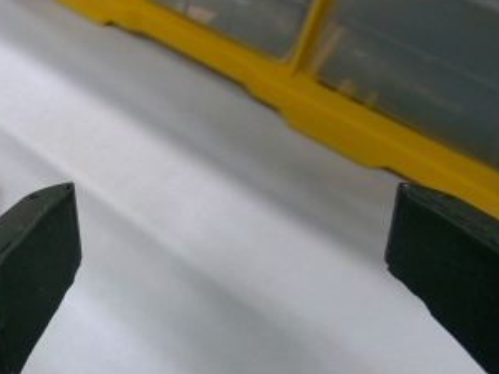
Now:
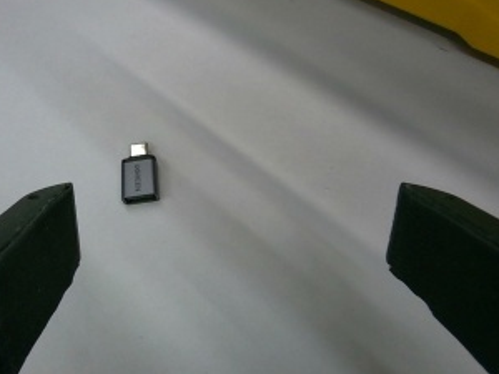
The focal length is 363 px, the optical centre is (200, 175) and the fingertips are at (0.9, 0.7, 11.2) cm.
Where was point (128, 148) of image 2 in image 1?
out of view
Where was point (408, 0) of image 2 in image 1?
[206, 57]
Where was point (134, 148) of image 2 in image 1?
out of view
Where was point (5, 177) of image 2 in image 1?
out of view
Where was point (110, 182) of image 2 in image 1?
out of view
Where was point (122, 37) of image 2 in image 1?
out of view
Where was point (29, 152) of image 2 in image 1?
out of view
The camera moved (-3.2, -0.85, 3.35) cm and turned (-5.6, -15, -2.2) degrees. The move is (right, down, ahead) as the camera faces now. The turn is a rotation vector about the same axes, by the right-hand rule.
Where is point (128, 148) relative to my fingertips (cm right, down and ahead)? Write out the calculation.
In image 1: out of view, so can't triangulate
Depth: about 15.8 cm
Right of the camera = (x - centre x) * depth / focal length = (128 - 200) * 15.8 / 363 = -3.1 cm
Down from the camera = (y - centre y) * depth / focal length = (148 - 175) * 15.8 / 363 = -1.2 cm
From the fingertips = (right, down, depth) - fingertips = (-3.1, -1.2, 15.8) - (0.9, 0.7, 11.2) = (-4.0, -1.9, 4.6) cm
Between the fingers? no
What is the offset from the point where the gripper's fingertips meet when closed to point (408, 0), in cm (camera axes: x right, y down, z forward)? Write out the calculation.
In image 1: (206, 57)
Lens distortion: small
With the camera's turn undone = (206, 57) rotated by (5.6, 15, 2.2) degrees = (312, 12)
Disparity in x = 312 - 408 = -96 px
Pixels from centre = 312 - 200 = 112 px
Depth = (focal length * move right - pixels from centre * move ahead) / disparity = (363 * (-3.2) - 112 * 3.35) / (-96) = (-1161.6 - 375.2) / (-96) = -1536.8 / (-96) = 16.0 cm
Right of the camera: about 9.3 cm
Down from the camera: about -7.8 cm
From the fingertips = (right, down, depth) - fingertips = (9.3, -7.8, 16.0) - (0.9, 0.7, 11.2) = (8.4, -8.5, 4.8) cm
Between the fingers? no
